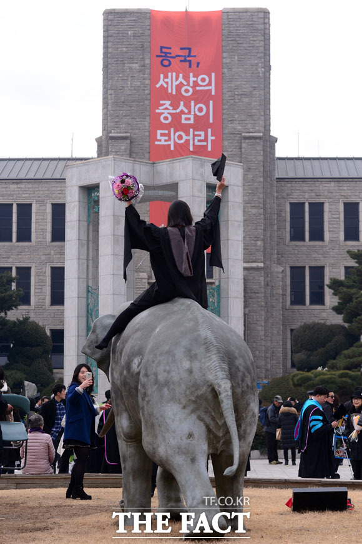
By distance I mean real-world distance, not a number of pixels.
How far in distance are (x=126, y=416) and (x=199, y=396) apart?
1.17 m

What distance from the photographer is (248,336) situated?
151 feet

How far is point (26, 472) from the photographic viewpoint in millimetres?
13195

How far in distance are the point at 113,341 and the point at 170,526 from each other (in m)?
1.62

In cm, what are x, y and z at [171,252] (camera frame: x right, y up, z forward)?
(-7, 16, 709)

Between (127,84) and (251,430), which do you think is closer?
(251,430)

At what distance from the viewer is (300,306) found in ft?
164

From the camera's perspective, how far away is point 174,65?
1592 inches

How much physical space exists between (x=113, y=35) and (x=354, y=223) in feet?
57.7

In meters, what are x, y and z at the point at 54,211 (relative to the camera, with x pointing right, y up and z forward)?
(-7.50, 3.59, 51.66)

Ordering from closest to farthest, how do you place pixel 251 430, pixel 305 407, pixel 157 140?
pixel 251 430 → pixel 305 407 → pixel 157 140

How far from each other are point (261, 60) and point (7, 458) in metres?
36.1

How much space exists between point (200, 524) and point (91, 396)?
544 cm

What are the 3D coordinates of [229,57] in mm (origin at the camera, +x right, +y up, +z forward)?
(2580, 11273, 45812)

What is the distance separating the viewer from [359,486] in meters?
11.1

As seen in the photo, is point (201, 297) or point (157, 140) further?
point (157, 140)

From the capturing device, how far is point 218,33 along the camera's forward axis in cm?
4100

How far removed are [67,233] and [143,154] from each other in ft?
65.6

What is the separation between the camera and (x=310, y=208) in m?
50.9

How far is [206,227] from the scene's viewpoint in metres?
7.32

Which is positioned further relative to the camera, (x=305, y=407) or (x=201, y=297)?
(x=305, y=407)

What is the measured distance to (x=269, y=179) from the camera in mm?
47844

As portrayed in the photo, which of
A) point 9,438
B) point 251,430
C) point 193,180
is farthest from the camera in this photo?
point 193,180
